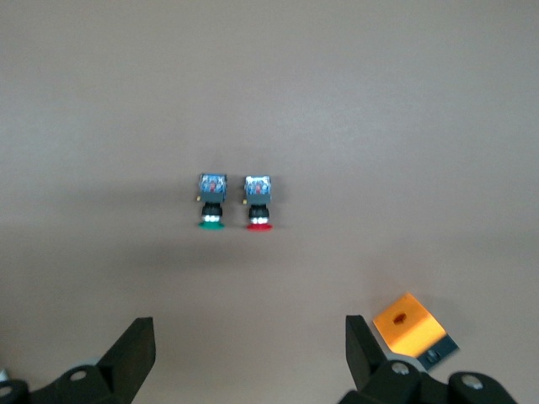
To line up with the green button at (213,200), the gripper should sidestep left.
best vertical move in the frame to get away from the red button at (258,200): down
